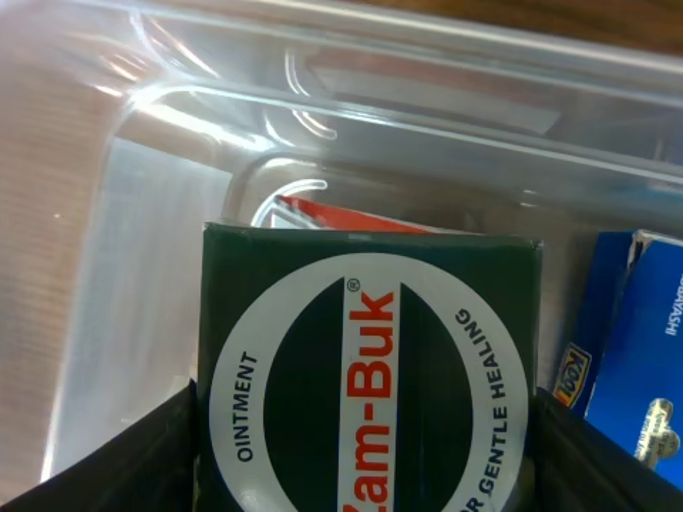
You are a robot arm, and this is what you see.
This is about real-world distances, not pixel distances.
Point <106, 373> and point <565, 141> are 0.179 metres apart.
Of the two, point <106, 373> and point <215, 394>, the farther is point <106, 373>.
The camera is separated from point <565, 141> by 0.142 metres.
